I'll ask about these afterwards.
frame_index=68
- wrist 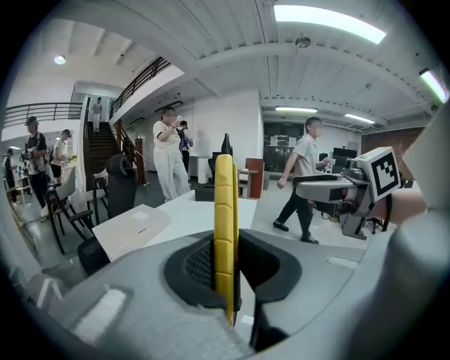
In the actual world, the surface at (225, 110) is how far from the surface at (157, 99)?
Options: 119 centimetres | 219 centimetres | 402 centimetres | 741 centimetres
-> 219 centimetres
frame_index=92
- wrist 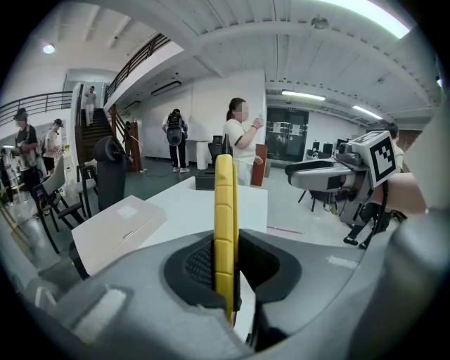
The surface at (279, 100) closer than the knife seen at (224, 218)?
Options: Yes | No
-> No
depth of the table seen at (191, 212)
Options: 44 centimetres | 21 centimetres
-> 44 centimetres
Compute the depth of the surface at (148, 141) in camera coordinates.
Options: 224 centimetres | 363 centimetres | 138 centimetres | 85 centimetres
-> 363 centimetres
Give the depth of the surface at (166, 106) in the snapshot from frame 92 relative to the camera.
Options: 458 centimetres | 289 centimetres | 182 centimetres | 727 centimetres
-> 289 centimetres
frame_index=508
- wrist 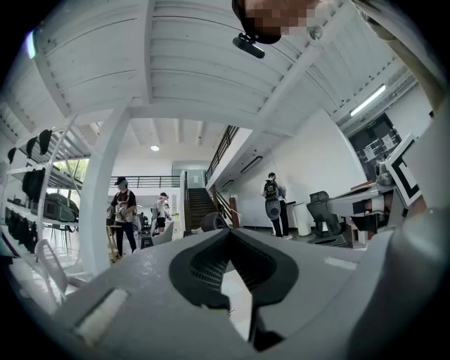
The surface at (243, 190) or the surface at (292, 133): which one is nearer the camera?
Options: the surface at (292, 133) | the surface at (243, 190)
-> the surface at (292, 133)
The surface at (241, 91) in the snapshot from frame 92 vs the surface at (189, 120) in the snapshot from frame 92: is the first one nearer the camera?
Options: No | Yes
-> Yes
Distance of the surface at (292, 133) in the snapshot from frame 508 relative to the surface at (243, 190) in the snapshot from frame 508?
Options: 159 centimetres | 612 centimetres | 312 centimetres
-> 312 centimetres
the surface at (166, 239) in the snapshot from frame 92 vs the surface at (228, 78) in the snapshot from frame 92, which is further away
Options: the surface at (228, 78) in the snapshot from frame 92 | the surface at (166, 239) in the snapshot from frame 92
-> the surface at (228, 78) in the snapshot from frame 92
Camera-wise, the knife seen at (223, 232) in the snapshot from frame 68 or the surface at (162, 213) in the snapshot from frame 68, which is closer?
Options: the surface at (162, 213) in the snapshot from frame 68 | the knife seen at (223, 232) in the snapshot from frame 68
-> the knife seen at (223, 232) in the snapshot from frame 68
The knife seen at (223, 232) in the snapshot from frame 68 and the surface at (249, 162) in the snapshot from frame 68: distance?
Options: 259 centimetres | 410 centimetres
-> 259 centimetres
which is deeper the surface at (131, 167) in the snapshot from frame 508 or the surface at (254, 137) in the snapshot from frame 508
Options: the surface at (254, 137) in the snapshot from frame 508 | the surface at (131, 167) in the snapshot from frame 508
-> the surface at (131, 167) in the snapshot from frame 508
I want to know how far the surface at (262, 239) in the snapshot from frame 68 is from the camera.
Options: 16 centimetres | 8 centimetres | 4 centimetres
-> 8 centimetres
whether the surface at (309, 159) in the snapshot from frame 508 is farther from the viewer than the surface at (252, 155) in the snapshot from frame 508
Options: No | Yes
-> No
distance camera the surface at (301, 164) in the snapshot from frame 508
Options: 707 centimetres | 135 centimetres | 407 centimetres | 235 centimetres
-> 235 centimetres
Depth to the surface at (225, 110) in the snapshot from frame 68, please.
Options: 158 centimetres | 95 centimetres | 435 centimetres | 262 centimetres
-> 262 centimetres
